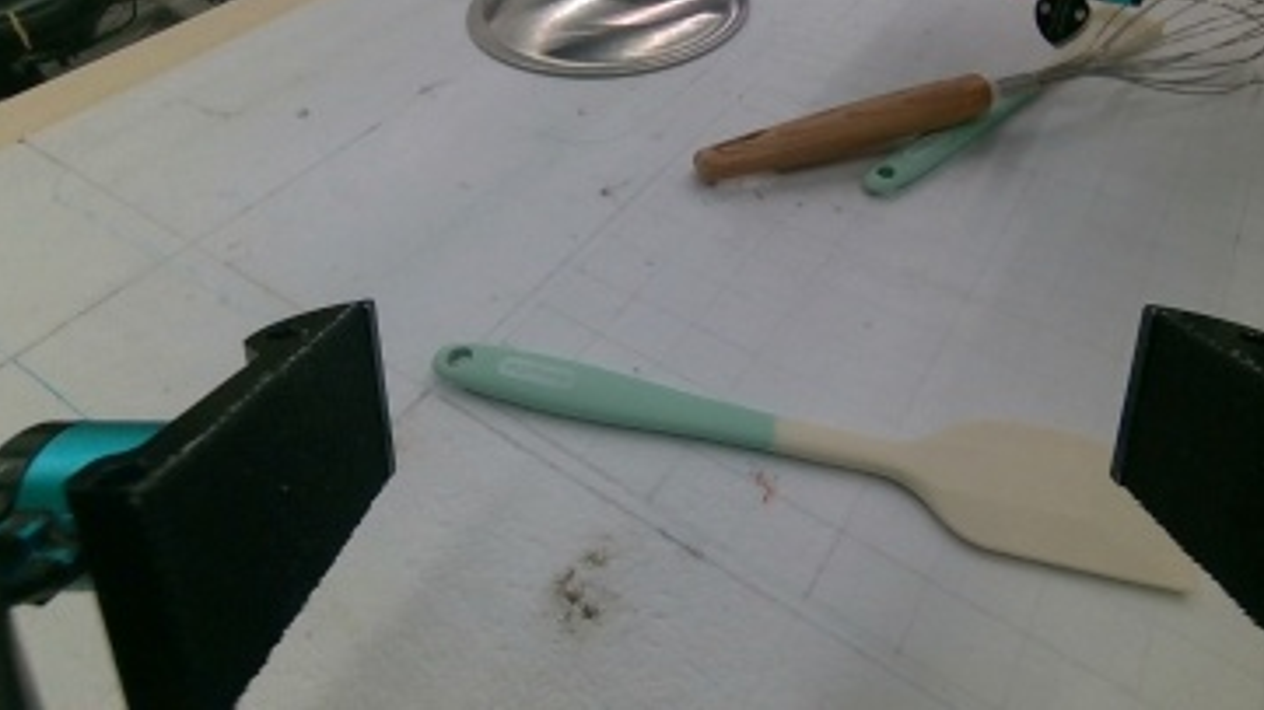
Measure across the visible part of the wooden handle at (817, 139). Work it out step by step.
True span ≈ 12.1 cm
Edge pixels: (699, 171), (991, 94)
Apparent span = √((991 - 699)² + (171 - 94)²) = 302 px
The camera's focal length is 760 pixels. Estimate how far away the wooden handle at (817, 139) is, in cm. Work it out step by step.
Depth = focal length · true span / apparent span = 760 · 12.1 / 302 = 30.5 cm
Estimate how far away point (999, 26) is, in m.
0.38
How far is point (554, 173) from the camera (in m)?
0.31
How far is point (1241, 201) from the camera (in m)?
0.28
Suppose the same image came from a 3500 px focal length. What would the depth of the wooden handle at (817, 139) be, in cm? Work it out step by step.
Depth = focal length · true span / apparent span = 3500 · 12.1 / 302 = 140.2 cm
